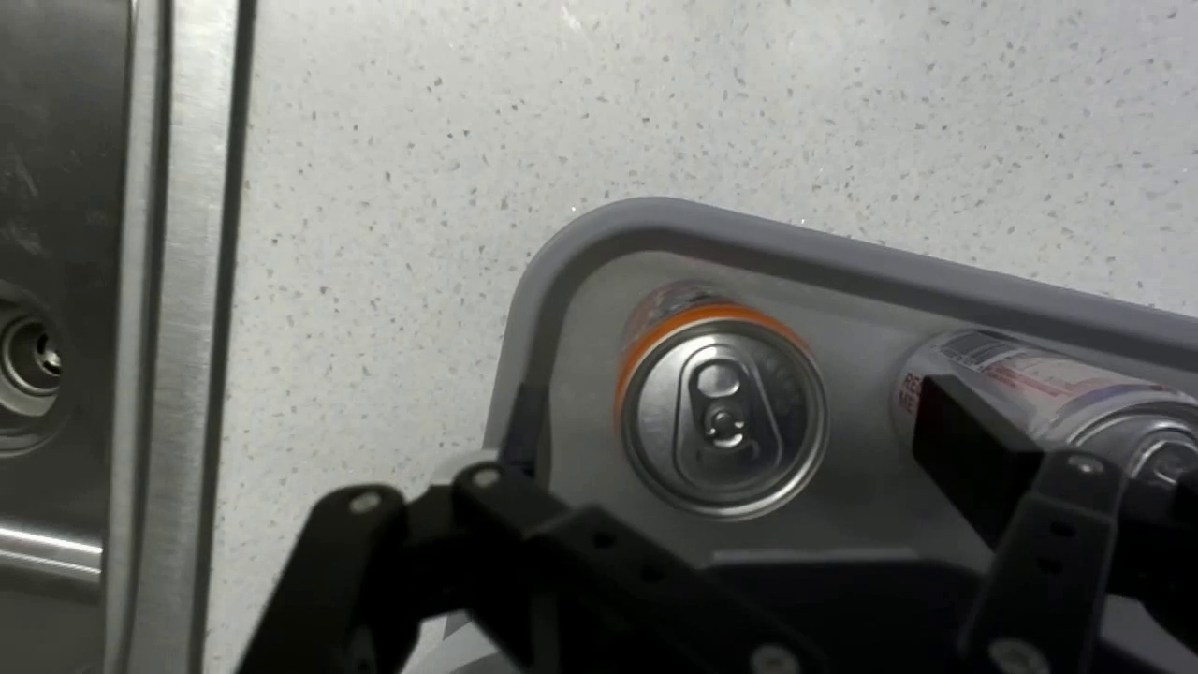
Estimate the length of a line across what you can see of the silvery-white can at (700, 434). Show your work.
True size ~ 6.2 cm
Endpoints: (665, 498), (766, 316)
Size in pixels = sqrt((766 - 665)**2 + (498 - 316)**2) = 208 px
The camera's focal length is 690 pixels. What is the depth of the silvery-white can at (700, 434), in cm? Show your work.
Depth = focal length * true size / size in pixels = 690 * 6.2 / 208 = 20.6 cm
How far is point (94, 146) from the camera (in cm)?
36.2
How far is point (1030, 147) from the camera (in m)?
0.260
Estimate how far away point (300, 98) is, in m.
0.265
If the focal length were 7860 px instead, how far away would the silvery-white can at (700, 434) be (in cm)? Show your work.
Depth = focal length * true size / size in pixels = 7860 * 6.2 / 208 = 234.3 cm
